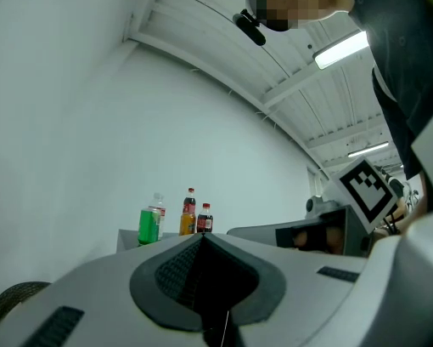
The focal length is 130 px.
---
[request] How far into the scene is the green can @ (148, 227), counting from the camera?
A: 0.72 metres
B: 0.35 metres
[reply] B
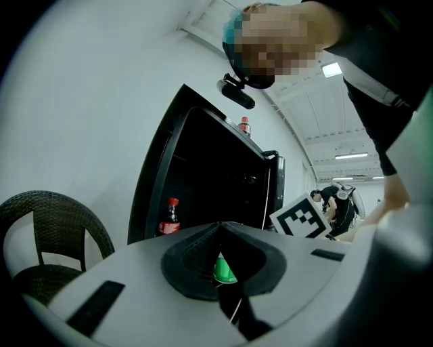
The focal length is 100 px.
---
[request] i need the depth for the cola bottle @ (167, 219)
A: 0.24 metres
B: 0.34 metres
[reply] A
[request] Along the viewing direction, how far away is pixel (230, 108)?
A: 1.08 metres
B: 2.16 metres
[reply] A
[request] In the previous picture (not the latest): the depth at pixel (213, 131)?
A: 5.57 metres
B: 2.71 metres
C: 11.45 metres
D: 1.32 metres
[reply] D
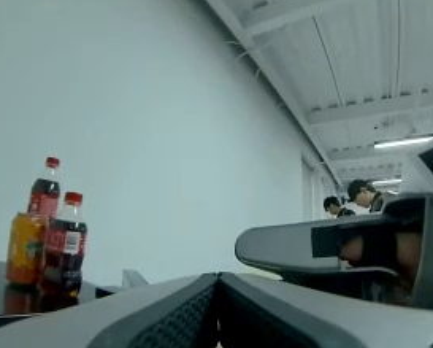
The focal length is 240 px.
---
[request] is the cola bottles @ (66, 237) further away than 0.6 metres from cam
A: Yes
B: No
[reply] B
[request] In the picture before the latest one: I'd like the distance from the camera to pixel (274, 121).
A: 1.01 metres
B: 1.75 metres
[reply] B
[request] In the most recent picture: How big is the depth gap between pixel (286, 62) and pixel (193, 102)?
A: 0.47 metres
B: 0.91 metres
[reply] B
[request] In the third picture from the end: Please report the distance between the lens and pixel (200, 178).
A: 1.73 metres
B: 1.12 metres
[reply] B
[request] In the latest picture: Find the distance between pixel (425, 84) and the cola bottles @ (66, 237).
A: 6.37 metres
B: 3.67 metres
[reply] B
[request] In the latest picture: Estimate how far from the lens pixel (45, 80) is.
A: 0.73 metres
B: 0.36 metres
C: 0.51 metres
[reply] A
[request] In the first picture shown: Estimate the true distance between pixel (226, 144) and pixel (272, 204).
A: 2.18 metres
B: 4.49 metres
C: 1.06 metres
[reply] C
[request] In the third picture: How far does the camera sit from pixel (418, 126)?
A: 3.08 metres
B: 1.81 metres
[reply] A
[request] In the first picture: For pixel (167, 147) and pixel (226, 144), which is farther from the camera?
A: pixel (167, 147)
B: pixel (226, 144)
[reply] B
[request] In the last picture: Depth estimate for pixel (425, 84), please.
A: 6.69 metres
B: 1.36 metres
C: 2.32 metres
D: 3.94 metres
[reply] C
